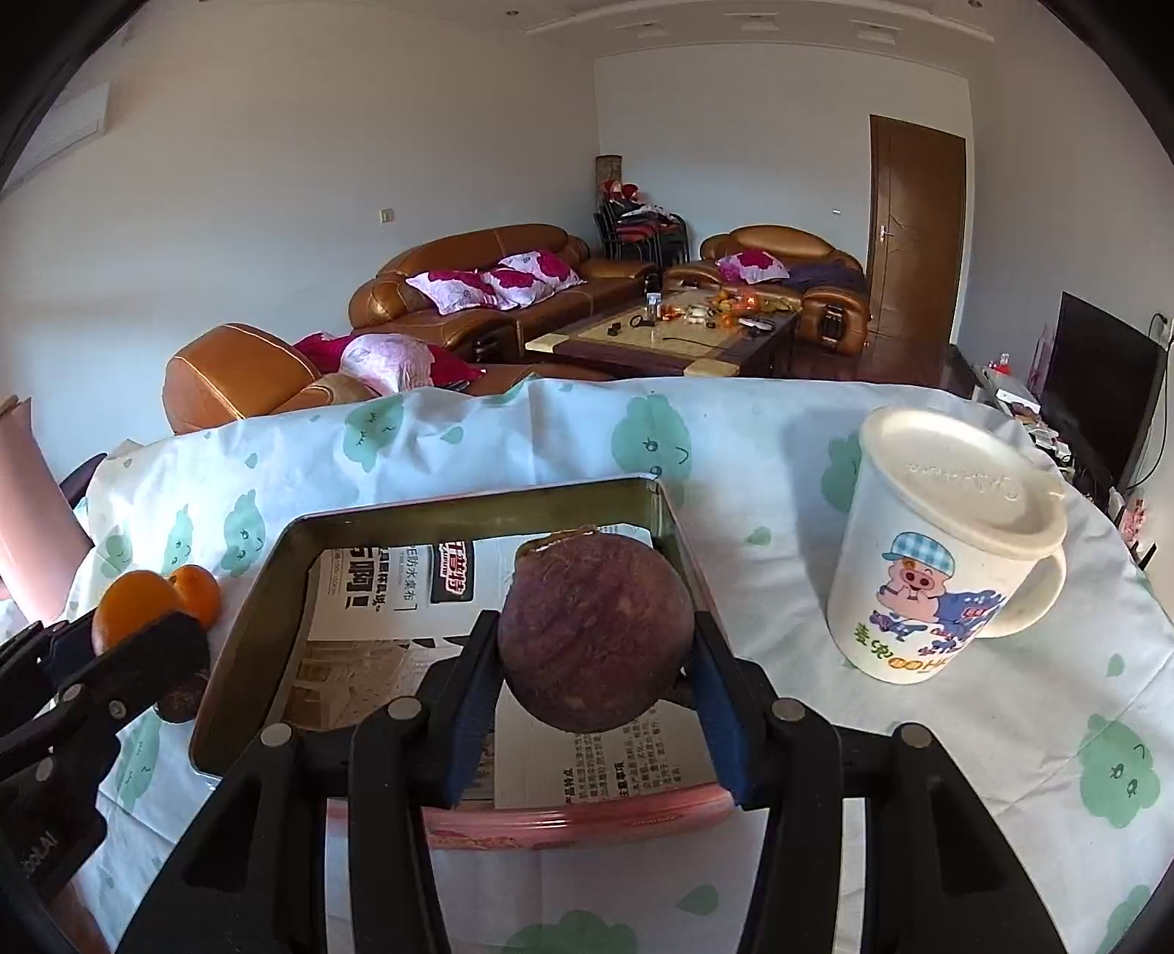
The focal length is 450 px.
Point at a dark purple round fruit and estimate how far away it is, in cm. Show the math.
Location: (596, 617)
Edges: (504, 607), (684, 659)
Span in the image = sqrt((684 - 504)**2 + (659 - 607)**2) = 187 px
Actual span ~ 4.2 cm
Distance from the camera = focal length * actual span / span in the image = 450 * 4.2 / 187 = 10.1 cm
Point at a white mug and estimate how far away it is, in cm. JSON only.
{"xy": [952, 521], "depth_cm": 10.6}
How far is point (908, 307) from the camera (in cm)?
300.9
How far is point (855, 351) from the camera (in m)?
2.626
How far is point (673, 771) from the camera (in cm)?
14.2
